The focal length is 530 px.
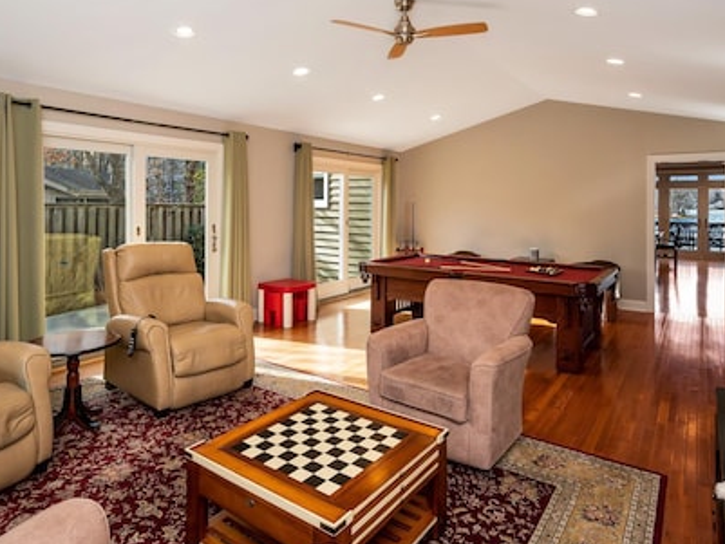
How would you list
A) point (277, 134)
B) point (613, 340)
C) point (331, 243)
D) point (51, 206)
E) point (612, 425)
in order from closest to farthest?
point (612, 425)
point (51, 206)
point (613, 340)
point (277, 134)
point (331, 243)

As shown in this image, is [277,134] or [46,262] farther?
[277,134]

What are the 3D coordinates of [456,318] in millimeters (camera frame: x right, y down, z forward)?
(570, 273, 3230)

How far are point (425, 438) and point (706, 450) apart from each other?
5.93ft

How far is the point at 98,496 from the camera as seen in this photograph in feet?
8.26

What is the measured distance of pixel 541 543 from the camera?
2.19 metres

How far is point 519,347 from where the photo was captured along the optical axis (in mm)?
2817

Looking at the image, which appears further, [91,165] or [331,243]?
[331,243]

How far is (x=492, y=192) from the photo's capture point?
7809mm

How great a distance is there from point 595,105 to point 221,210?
16.3 ft

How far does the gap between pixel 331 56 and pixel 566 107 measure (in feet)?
13.1

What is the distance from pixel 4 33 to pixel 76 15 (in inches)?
20.1

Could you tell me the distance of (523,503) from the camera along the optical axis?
2460 millimetres

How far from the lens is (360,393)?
388cm

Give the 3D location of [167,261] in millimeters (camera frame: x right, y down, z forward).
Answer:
(-1450, -93, 3936)

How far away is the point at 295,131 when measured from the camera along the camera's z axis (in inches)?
256

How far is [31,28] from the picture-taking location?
3225 mm

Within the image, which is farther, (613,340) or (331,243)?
(331,243)

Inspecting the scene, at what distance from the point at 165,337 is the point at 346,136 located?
4.70 meters

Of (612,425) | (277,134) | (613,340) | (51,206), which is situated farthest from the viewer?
(277,134)

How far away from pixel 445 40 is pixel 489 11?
1.09 metres

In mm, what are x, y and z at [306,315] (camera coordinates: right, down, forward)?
(-647, 480, 6170)

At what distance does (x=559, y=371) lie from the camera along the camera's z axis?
4.35 meters
